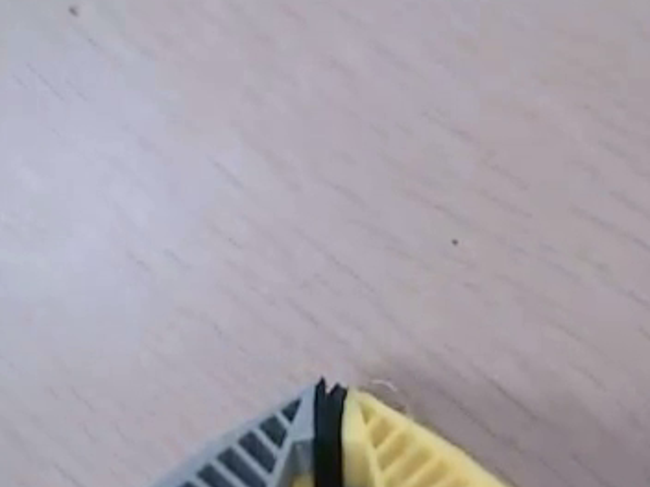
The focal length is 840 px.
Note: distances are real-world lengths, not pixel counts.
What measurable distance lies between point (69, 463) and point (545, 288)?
8.1cm

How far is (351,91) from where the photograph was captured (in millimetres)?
126

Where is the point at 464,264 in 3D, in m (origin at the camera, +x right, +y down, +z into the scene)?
(0.021, 0.003, 0.125)

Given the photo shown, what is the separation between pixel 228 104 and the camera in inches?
5.10

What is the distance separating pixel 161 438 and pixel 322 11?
0.071m

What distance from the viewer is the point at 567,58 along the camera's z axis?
121 millimetres

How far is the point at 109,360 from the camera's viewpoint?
136 mm

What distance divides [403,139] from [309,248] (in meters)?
0.022

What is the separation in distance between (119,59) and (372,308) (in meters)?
0.054

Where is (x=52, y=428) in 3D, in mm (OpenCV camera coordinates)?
(-44, 30, 138)

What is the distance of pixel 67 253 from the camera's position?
0.136 meters

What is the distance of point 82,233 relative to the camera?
135 millimetres

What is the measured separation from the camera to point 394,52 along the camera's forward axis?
4.91 inches

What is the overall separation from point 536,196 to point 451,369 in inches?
1.15

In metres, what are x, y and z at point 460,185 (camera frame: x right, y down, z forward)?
(0.020, -0.009, 0.124)

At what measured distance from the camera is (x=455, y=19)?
123 mm

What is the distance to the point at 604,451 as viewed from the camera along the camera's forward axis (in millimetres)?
124
